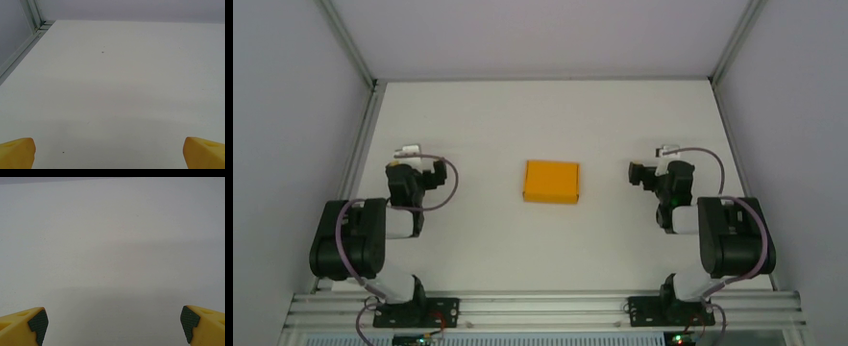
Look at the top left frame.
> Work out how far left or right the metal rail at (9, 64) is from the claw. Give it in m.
left by 0.195m
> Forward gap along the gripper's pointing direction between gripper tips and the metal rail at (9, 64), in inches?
8.7in
